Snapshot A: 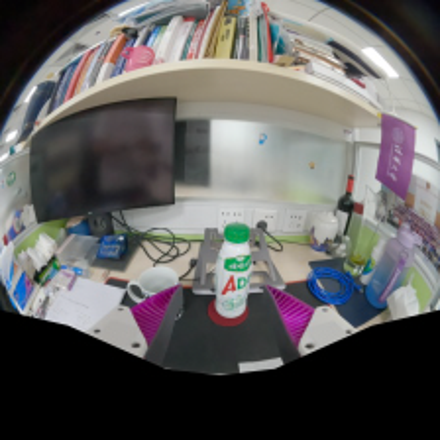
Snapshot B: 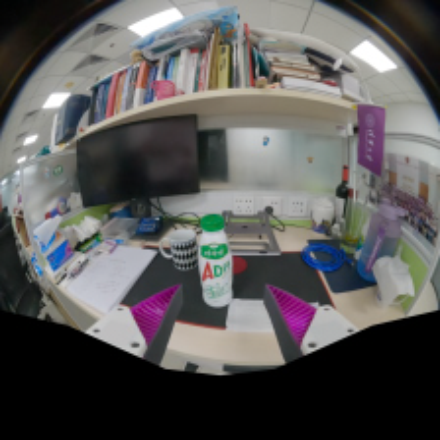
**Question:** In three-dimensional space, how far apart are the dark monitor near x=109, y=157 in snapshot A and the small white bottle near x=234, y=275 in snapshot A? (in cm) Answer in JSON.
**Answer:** {"answer_cm": 44.0}

